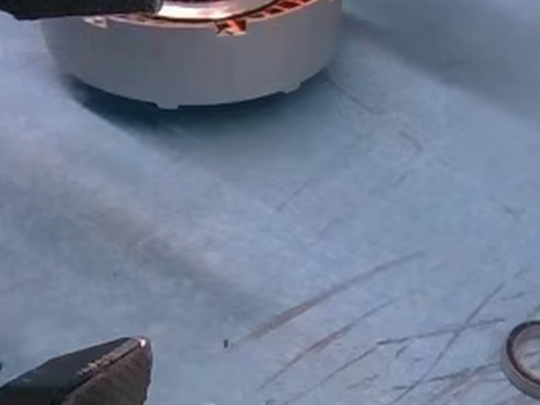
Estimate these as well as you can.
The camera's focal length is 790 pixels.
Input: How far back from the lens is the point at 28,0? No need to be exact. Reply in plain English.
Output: 16 cm.
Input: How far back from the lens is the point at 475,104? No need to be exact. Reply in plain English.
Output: 25 cm.
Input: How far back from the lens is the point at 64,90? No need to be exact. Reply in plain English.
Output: 25 cm.
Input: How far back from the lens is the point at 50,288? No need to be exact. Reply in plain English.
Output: 20 cm.
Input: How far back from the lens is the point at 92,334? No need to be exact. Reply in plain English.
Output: 19 cm.
